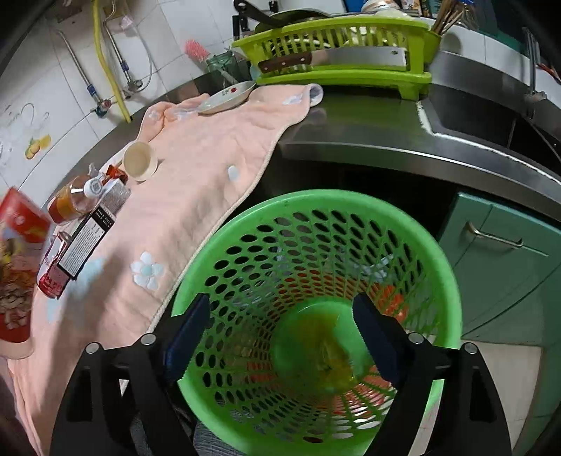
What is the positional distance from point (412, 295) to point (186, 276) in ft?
0.80

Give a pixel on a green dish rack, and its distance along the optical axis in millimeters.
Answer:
[339,78], 328 millimeters

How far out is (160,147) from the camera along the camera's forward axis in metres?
0.44

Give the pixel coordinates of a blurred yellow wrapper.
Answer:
(331, 351)

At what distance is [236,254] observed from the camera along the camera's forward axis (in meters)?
0.26

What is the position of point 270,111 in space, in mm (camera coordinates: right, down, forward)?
(-18, -228, 340)

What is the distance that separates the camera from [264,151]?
291mm

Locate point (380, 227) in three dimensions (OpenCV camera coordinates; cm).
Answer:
(10.9, -1.2, 21.6)

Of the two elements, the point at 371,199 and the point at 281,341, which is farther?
the point at 281,341

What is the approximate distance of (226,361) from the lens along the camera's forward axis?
224mm

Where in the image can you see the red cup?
(17, 267)

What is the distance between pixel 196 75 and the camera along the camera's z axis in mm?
539

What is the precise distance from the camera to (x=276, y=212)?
0.831 ft

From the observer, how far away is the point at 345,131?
267 millimetres

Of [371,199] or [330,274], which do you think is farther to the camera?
[330,274]

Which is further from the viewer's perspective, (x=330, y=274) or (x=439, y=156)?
(x=330, y=274)

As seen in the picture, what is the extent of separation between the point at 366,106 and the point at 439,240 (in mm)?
266

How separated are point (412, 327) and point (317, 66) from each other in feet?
1.53

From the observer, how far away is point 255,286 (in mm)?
297

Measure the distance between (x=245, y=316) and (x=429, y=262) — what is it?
24.2 centimetres

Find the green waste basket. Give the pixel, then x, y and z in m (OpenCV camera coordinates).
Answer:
(445, 276), at (0.141, 0.033, 0.142)
